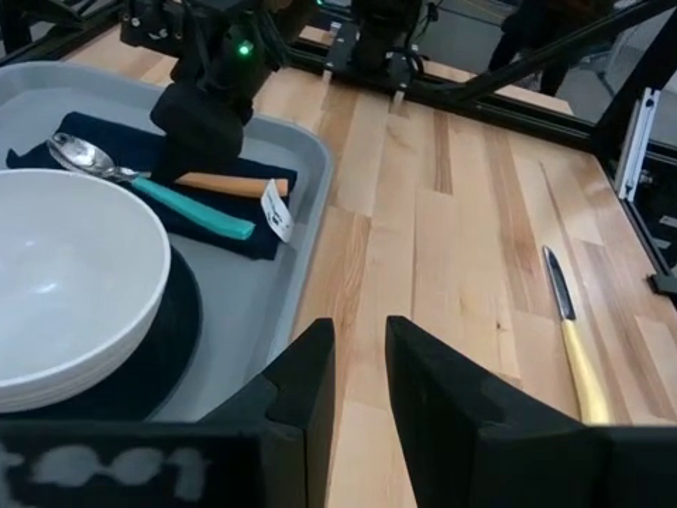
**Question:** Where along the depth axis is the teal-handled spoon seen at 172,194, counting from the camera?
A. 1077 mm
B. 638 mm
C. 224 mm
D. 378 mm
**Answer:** D

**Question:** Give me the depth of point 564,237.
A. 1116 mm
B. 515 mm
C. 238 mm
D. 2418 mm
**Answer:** B

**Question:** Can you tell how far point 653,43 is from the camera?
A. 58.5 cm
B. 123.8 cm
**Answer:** A

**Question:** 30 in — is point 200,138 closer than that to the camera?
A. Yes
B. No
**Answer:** A

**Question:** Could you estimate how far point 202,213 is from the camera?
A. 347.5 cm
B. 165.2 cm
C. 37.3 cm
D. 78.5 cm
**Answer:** C

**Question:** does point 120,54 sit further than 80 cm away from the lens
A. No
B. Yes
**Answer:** A

